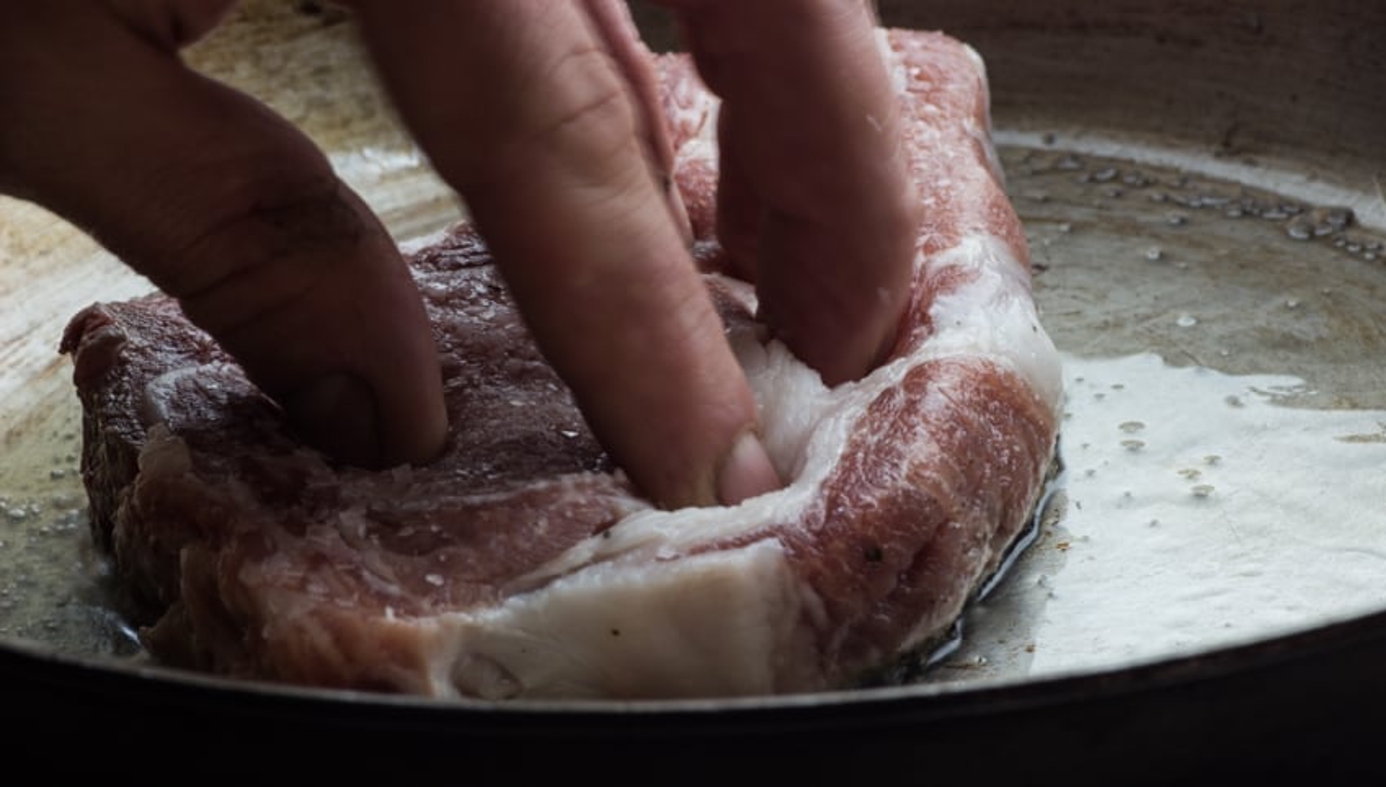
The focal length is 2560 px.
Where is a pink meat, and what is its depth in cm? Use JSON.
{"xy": [560, 505], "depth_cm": 33.3}
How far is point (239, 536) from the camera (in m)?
0.325
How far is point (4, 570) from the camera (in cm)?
38.0
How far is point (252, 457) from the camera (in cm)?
34.2
